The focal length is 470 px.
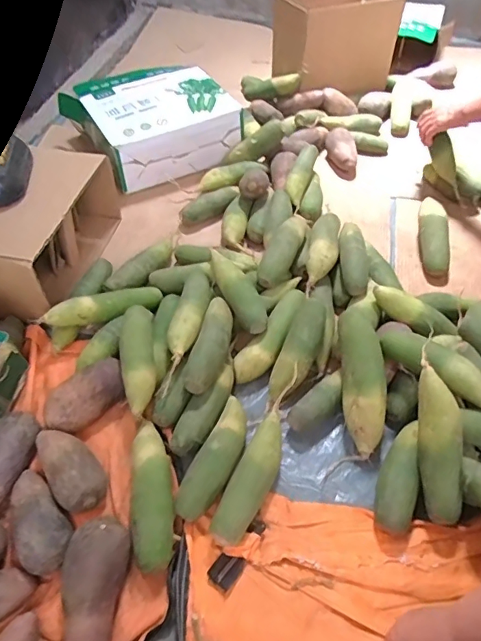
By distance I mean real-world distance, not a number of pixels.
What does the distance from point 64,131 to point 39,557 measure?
1205 millimetres

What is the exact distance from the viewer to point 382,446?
777 mm

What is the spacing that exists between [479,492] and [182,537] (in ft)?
1.334

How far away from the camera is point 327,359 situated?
865 millimetres

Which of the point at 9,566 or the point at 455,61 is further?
the point at 455,61

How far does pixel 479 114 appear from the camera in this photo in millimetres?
1036

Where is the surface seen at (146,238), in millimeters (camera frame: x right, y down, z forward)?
(-239, -209, 1207)

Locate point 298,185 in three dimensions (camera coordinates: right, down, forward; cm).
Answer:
(13.4, -31.2, 109.6)

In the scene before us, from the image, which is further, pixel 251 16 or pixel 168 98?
pixel 251 16

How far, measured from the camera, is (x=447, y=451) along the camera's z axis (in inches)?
25.87

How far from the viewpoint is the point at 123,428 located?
778 millimetres

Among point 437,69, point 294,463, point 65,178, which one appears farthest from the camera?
point 437,69

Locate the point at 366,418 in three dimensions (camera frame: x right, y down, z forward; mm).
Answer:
(195, 151, 729)

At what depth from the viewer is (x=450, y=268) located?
1.040m

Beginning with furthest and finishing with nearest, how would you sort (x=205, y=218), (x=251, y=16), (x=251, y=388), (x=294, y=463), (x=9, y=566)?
(x=251, y=16)
(x=205, y=218)
(x=251, y=388)
(x=294, y=463)
(x=9, y=566)

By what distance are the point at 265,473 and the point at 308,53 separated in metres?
1.243

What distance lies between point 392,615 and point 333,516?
0.139m

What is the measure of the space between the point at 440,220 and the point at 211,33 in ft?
4.526

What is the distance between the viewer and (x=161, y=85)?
128.2 centimetres

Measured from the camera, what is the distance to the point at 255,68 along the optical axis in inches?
72.62

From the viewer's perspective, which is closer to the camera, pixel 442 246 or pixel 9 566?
pixel 9 566

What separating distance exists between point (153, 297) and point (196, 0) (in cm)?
174.2

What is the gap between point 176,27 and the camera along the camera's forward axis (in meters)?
1.898
